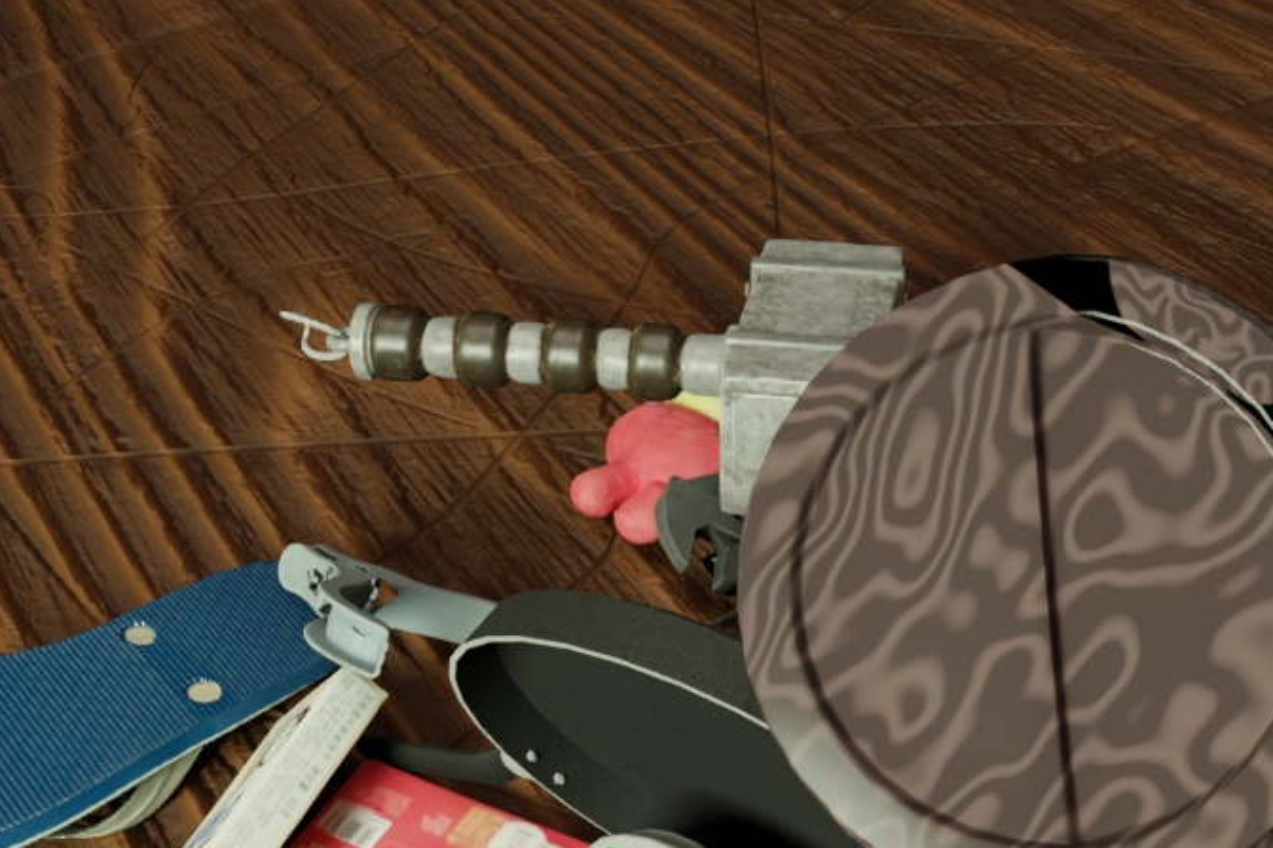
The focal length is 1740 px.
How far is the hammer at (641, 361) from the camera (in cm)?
87.9
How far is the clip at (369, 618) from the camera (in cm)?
81.0
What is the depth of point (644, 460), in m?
0.915
